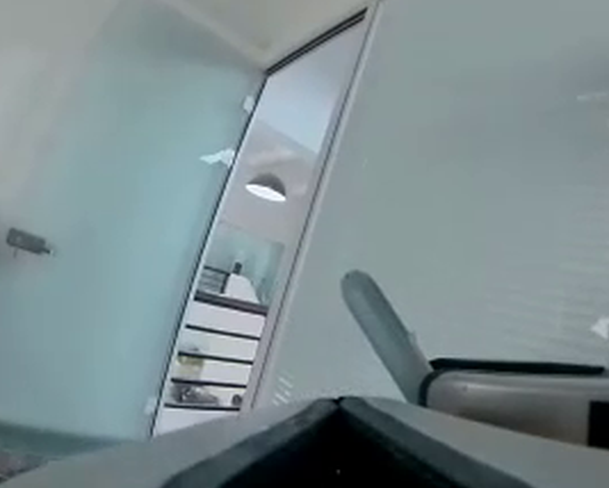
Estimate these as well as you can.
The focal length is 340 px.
Report the depth difference of the point at (306, 76) with respect to the point at (569, 265). Reply in plain English.
Answer: About 1.38 m further away.
Report the depth difference of the point at (83, 267) with respect to the point at (480, 5). Reply in plain English.
Answer: About 0.80 m further away.
Report the depth difference of the point at (62, 74) with respect to the point at (457, 55). Reply in plain English.
Answer: About 0.63 m further away.
What's the camera's distance to the point at (242, 128)? Reply in plain English.
Answer: It's about 2.04 m away.
I'd like to know the distance between the point at (457, 55) and the point at (480, 5). Reply in plain English.
Answer: Around 0.19 m, point to point.
